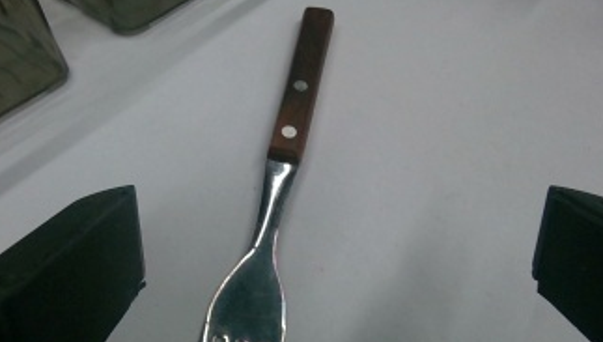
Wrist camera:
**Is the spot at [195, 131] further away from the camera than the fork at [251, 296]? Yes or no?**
Yes.

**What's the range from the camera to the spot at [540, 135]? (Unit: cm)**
Somewhere near 18.2 centimeters.

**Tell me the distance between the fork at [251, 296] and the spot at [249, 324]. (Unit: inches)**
0.3 inches

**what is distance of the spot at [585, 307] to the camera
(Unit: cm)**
Looks like 7.3 centimeters.

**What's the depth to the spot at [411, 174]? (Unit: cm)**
16.3 centimeters or so.

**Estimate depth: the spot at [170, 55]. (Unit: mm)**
194 millimeters, roughly.

